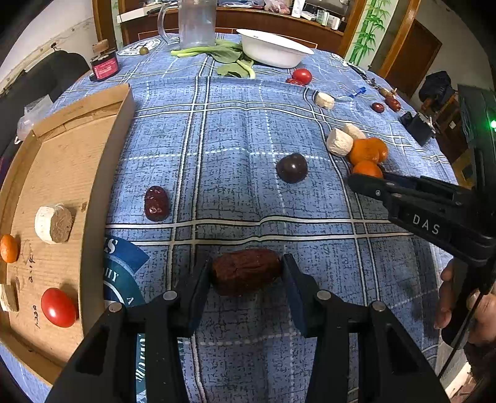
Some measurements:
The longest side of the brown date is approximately 41 millimetres.
